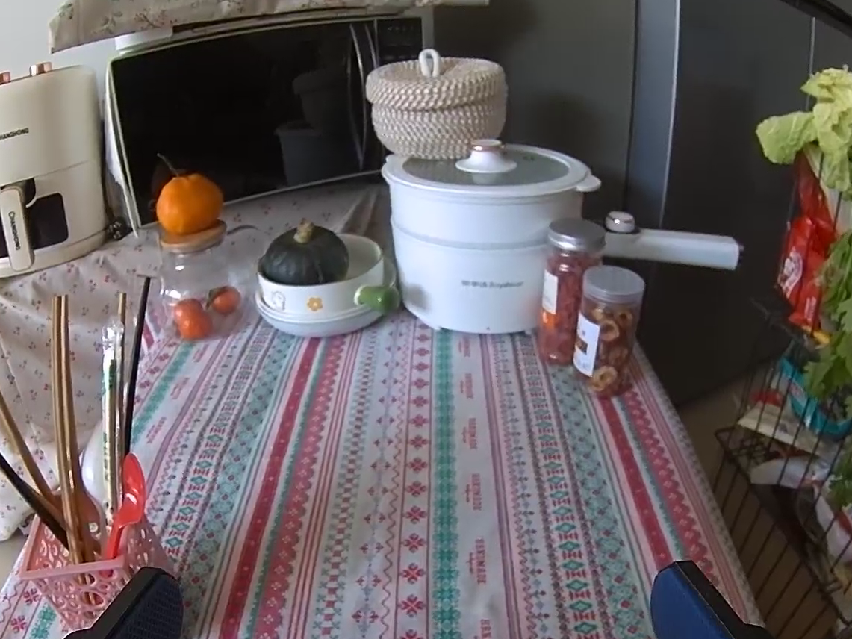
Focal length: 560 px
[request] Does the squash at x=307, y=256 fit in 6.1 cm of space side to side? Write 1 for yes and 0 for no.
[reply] 0
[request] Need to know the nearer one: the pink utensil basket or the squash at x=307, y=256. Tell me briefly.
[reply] The pink utensil basket sits closer.
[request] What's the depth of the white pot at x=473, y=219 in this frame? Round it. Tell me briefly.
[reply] About 53 cm from the camera.
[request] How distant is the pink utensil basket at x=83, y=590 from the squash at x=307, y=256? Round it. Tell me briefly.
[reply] Estimated: 44 cm.
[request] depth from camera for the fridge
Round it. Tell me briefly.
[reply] That's 56 cm.
